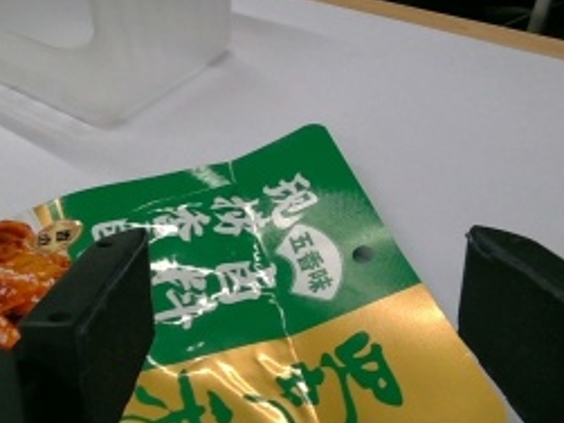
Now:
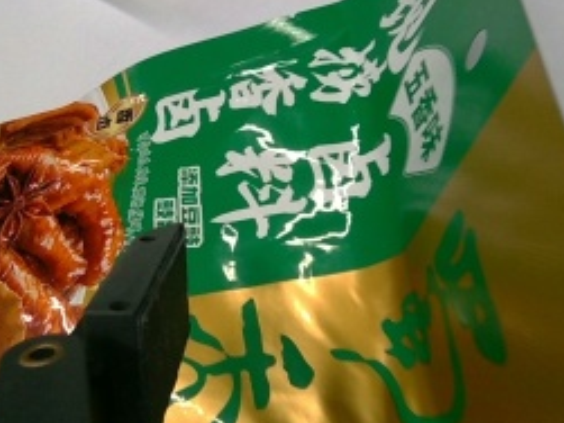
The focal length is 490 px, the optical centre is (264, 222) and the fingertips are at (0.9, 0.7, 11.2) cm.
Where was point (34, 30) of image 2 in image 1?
out of view
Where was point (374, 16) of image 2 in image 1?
[257, 183]
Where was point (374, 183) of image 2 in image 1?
[262, 291]
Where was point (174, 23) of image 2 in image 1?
[90, 163]
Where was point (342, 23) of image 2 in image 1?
[231, 179]
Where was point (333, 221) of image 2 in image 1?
[237, 315]
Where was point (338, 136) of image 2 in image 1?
[235, 257]
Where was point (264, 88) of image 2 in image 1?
[179, 222]
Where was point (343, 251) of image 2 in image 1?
[244, 332]
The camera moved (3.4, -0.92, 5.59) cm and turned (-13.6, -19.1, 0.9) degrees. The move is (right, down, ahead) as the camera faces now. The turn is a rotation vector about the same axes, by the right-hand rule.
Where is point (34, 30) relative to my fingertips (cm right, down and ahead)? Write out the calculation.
Same point in image 1: out of view, so can't triangulate
Depth by eye ~ 26.2 cm
Right of the camera = (x - centre x) * depth / focal length = (34 - 264) * 26.2 / 490 = -12.3 cm
Down from the camera = (y - centre y) * depth / focal length = (30 - 222) * 26.2 / 490 = -10.3 cm
Offset = (right, down, depth) - fingertips = (-12.3, -10.3, 26.2) - (0.9, 0.7, 11.2) = (-13.2, -11.0, 15.0) cm
Between the fingers? no
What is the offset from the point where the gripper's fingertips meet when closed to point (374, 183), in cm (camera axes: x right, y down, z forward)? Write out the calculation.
Same point in image 1: (262, 291)
Lens distortion: small
Corrected for the turn = (262, 291) rotated by (13.6, 19.1, -0.9) degrees = (432, 172)
Parallax in x = 432 - 374 = 58 px
Pixels from centre = 432 - 264 = 168 px
Depth = (focal length * move right - pixels from centre * move ahead) / parallax = (490 * 3.4 - 168 * 5.59) / 58 = (1666 - 939.12) / 58 = 726.88 / 58 = 12.5 cm
Right of the camera = (x - centre x) * depth / focal length = (374 - 264) * 12.5 / 490 = 2.8 cm
Down from the camera = (y - centre y) * depth / focal length = (183 - 222) * 12.5 / 490 = -1.0 cm
Offset = (right, down, depth) - fingertips = (2.8, -1.0, 12.5) - (0.9, 0.7, 11.2) = (1.9, -1.7, 1.3) cm
Between the fingers? no
